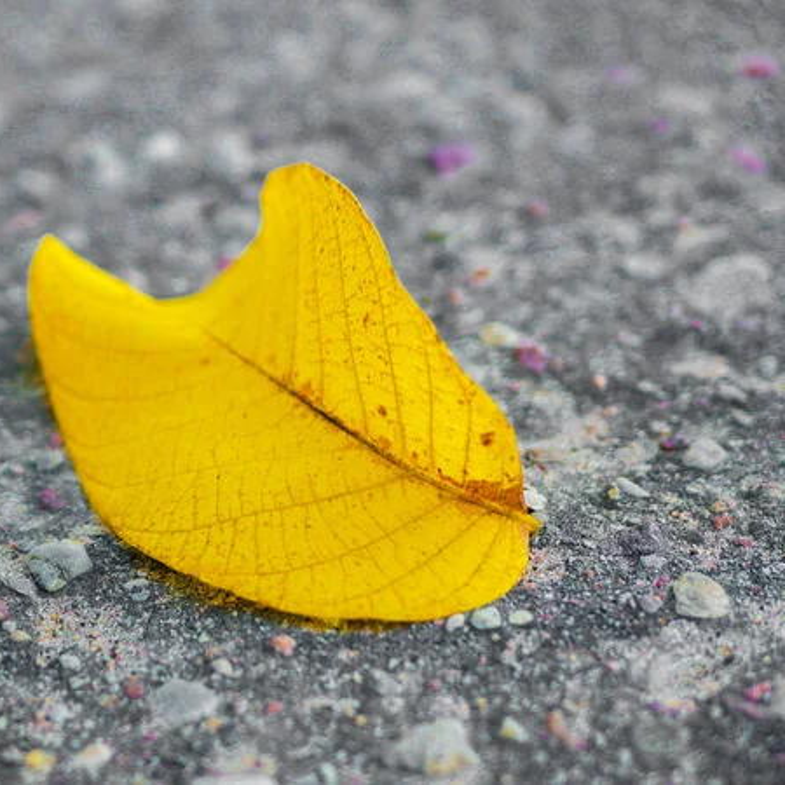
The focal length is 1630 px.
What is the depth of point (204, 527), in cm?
18.1
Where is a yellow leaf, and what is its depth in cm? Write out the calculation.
Location: (285, 423)
Edges: (30, 273), (525, 562)
Size in the image = √((525 − 30)² + (562 − 273)²) = 573 px
True size ≈ 6.3 cm
Distance = focal length × true size ÷ size in the image = 1630 × 6.3 ÷ 573 = 17.9 cm
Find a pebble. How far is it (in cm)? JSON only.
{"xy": [435, 749], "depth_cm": 16.4}
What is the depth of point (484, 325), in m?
0.235
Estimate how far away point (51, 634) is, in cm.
18.1
